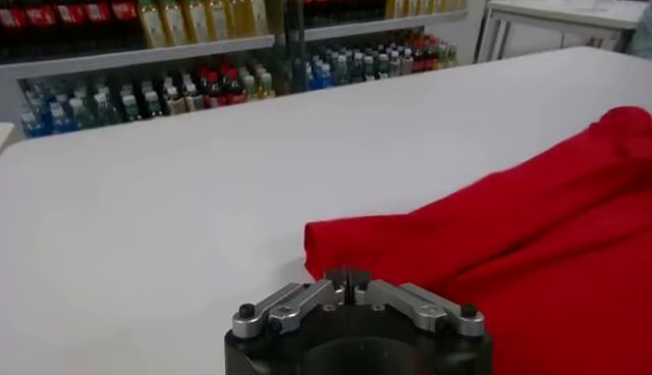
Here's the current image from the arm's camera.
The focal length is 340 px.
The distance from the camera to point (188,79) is 50.7 inches.
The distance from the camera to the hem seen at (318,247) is 10.1 inches.
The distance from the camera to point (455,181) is 14.5 inches.
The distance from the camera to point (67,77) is 49.1 inches.
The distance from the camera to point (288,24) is 46.2 inches.
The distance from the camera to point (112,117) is 45.8 inches.
